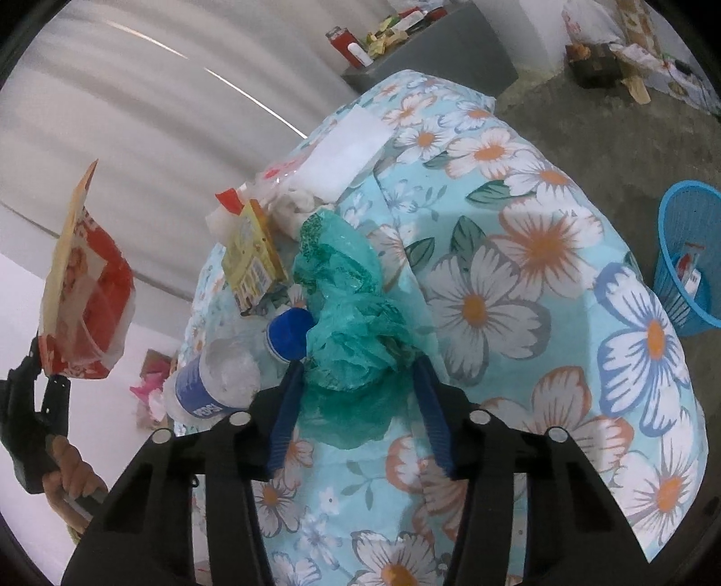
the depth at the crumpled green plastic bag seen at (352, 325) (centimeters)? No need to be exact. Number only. 12
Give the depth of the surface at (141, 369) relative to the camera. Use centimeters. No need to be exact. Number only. 120
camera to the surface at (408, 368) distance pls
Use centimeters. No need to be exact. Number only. 13
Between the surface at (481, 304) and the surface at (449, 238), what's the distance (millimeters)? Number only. 49
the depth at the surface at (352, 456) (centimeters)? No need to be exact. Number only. 14
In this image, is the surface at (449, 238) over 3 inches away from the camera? Yes.
